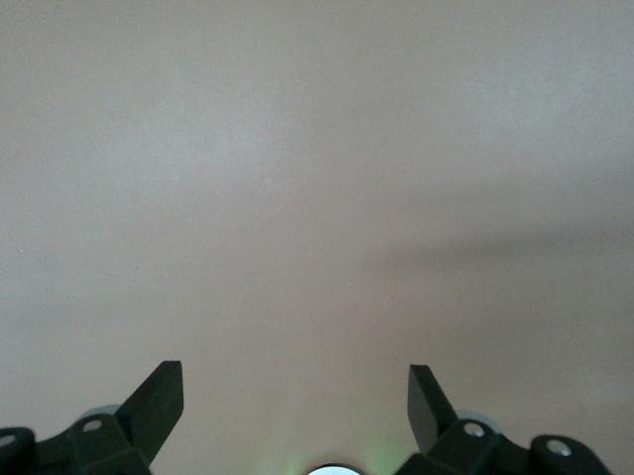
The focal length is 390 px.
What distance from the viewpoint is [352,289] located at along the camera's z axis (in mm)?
630

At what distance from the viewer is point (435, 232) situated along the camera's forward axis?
23.87 inches

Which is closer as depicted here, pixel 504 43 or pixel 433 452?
pixel 433 452

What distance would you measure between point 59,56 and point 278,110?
340 mm

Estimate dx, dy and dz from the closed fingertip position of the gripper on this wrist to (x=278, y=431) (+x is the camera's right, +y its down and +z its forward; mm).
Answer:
(-64, 280, 523)

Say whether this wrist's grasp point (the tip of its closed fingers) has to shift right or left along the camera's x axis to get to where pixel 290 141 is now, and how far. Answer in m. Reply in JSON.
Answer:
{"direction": "left", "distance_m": 0.035}

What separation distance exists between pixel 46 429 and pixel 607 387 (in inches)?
39.35

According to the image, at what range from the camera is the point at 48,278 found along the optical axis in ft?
2.115

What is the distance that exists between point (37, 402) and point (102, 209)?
0.387m

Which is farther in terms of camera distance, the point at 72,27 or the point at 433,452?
the point at 72,27

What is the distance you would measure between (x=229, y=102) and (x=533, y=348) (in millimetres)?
633

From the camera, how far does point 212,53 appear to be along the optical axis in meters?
0.566

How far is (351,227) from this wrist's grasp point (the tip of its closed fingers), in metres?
0.457

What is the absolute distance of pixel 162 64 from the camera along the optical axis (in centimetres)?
57.1

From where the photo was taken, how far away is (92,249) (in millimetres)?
632

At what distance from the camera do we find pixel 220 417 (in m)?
0.685

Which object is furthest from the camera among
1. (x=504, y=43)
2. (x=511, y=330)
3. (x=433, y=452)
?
(x=511, y=330)

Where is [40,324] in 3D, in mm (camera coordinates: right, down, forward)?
(-487, 143, 661)

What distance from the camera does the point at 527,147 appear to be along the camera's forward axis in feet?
1.891

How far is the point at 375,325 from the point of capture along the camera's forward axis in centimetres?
64.0

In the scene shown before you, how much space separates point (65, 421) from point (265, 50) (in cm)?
73.4

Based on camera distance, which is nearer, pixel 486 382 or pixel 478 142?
pixel 478 142

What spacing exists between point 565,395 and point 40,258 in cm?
92.0

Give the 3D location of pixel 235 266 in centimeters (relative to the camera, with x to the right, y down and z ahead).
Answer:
(-13.9, 4.1, 62.9)

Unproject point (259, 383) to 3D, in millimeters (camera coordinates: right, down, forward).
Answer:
(-107, 248, 669)

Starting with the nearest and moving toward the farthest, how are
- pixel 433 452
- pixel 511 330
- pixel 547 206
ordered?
pixel 433 452, pixel 547 206, pixel 511 330

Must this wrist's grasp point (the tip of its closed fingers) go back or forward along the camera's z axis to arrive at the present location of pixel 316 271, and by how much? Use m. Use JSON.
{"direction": "forward", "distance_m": 0.461}
